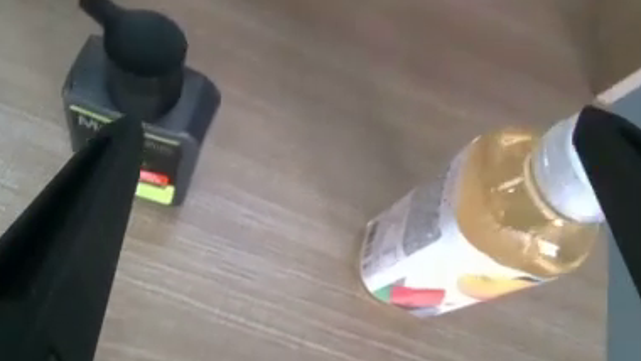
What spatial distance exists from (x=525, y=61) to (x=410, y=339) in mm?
261

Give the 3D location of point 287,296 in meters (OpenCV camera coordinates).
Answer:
(-0.020, 0.068, 0.330)

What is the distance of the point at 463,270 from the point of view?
247 mm

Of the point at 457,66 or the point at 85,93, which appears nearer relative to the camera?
the point at 85,93

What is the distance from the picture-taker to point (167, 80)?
21.5 cm

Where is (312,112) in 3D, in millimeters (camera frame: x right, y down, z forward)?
(-5, -48, 380)

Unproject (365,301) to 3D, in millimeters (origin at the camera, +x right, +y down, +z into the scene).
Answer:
(27, 74, 345)

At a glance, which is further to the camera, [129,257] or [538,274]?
[129,257]

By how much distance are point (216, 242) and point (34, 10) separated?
0.19 meters

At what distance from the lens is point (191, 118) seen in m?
0.24

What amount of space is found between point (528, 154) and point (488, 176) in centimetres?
1.8

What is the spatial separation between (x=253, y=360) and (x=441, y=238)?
0.14 m

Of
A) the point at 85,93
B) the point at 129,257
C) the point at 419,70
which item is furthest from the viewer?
the point at 419,70

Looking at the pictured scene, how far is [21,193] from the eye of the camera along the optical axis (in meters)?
0.30

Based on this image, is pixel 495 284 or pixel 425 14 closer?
pixel 495 284

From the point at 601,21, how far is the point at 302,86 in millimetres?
308

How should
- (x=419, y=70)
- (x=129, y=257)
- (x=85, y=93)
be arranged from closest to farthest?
1. (x=85, y=93)
2. (x=129, y=257)
3. (x=419, y=70)

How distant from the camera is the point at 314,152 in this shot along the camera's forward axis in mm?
370

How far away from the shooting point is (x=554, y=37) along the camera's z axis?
1.606 ft

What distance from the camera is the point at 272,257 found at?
33.5 centimetres

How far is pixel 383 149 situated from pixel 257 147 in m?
0.09

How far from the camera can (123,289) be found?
0.30 m

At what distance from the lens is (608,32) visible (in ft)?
1.61
